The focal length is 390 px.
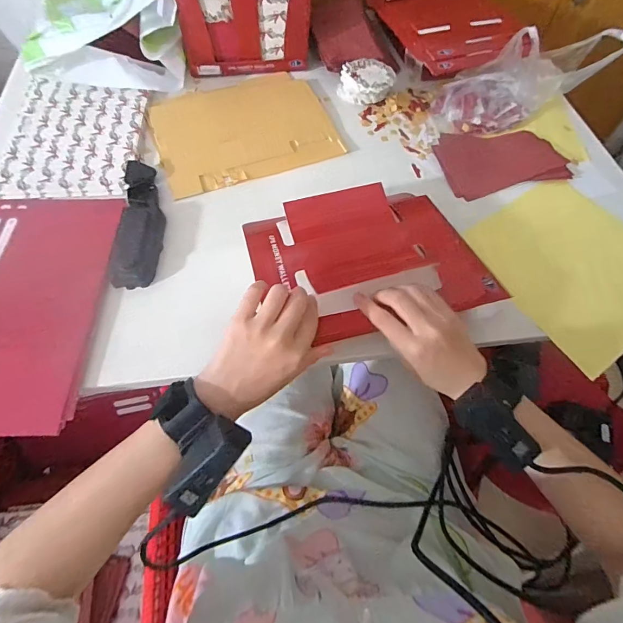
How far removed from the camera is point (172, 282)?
0.457m

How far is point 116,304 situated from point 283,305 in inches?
8.58

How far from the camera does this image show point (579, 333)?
43.1 centimetres

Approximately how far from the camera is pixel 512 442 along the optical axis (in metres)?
0.331

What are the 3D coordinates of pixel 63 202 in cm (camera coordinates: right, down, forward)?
(-33.5, -14.9, 50.2)

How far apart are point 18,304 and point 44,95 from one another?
355 millimetres

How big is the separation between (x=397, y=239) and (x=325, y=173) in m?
0.168

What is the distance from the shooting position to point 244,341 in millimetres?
325

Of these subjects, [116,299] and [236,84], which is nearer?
[116,299]

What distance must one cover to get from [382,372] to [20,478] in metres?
0.729

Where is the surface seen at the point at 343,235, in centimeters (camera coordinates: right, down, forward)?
(3.7, -9.1, 44.0)

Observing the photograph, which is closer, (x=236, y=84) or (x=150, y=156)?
(x=150, y=156)

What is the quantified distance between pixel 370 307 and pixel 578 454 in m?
0.221

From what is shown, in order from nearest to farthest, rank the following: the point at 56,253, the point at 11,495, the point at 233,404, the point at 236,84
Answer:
the point at 233,404 → the point at 56,253 → the point at 236,84 → the point at 11,495

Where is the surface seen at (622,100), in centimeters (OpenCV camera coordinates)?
(96.1, -65.5, 112.0)

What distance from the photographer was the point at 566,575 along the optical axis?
1.576ft

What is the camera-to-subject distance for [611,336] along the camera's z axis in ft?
1.428

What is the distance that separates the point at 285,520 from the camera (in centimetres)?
47.1

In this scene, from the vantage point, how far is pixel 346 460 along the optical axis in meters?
0.540

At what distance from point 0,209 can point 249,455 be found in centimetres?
44.2

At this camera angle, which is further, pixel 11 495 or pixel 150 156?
pixel 11 495

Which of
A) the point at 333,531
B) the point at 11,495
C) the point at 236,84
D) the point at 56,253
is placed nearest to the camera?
the point at 333,531

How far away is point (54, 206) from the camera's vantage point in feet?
1.629
